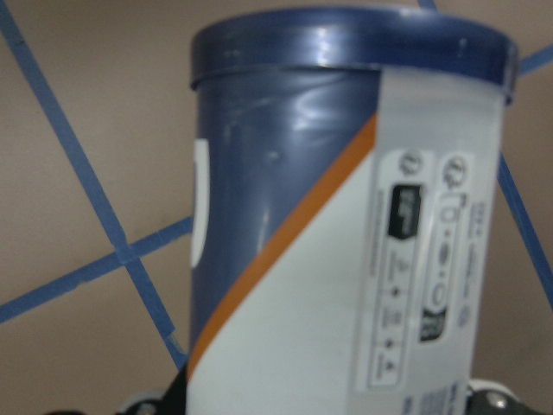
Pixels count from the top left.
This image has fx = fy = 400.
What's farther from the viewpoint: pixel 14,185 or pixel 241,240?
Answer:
Pixel 14,185
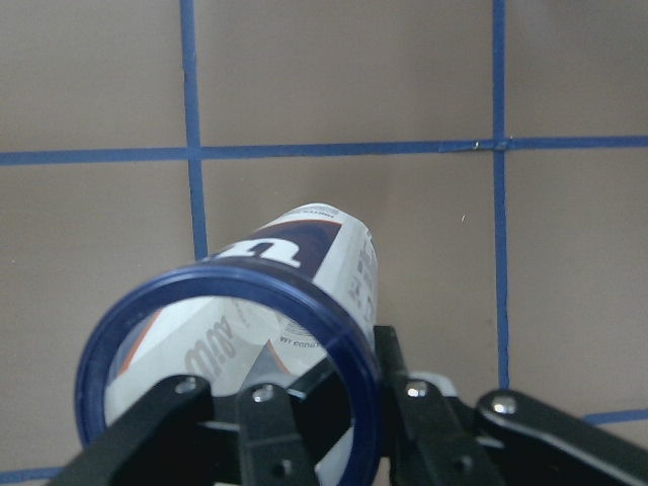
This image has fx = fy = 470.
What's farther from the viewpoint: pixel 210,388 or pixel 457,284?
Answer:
Pixel 457,284
